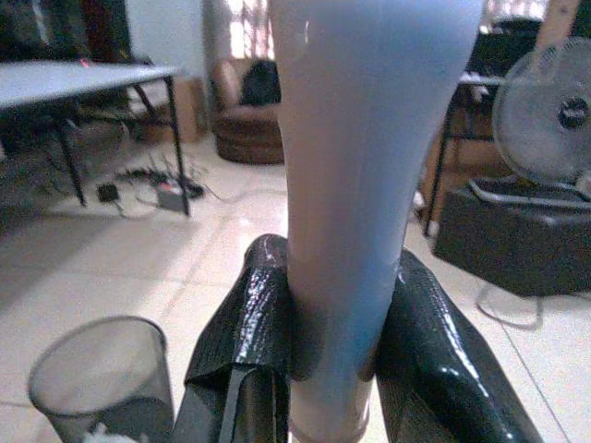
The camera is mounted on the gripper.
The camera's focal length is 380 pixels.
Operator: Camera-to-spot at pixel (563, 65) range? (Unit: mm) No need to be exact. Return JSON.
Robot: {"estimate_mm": 1101}
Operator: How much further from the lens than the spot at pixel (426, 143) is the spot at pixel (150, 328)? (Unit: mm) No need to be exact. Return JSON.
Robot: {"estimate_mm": 723}
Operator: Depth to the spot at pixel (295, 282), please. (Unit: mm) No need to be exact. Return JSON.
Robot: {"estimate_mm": 68}
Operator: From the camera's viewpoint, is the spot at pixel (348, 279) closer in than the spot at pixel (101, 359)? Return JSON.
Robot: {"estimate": true}
